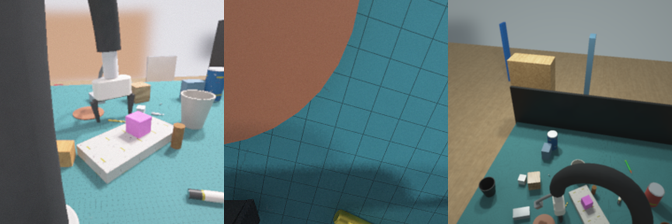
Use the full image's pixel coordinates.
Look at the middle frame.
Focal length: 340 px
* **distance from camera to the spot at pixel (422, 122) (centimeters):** 10
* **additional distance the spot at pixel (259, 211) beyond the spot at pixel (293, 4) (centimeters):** 4
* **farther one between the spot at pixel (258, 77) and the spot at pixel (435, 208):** spot at pixel (435, 208)
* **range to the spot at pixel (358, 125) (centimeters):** 10
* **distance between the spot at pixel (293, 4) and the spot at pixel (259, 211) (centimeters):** 7
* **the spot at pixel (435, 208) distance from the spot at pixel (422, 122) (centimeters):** 4
